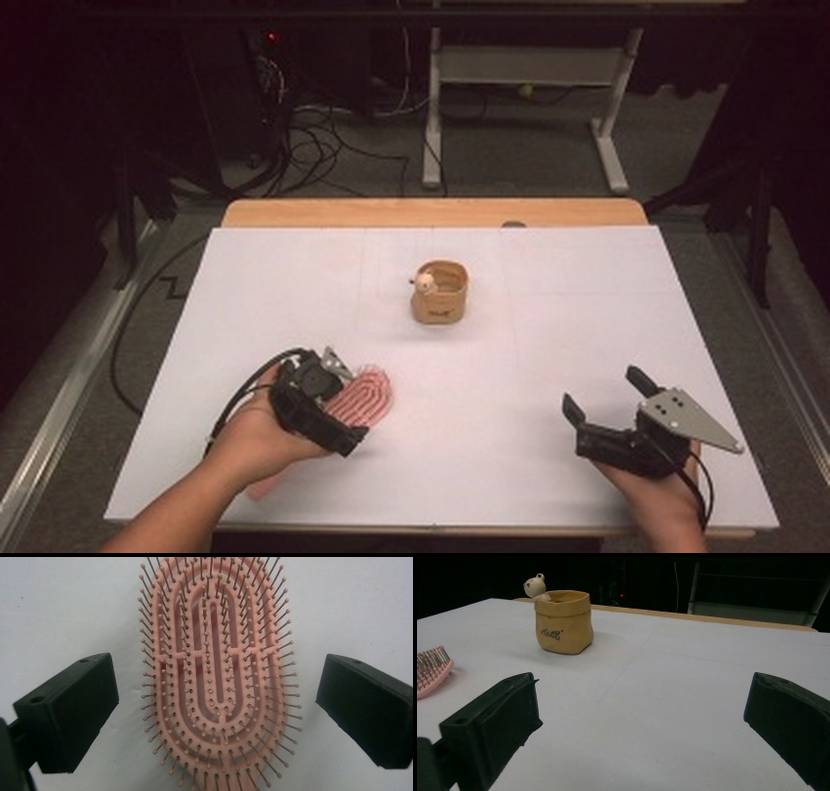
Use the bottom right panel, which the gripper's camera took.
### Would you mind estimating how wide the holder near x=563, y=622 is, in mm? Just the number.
77

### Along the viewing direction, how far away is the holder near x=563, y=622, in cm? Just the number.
28.3

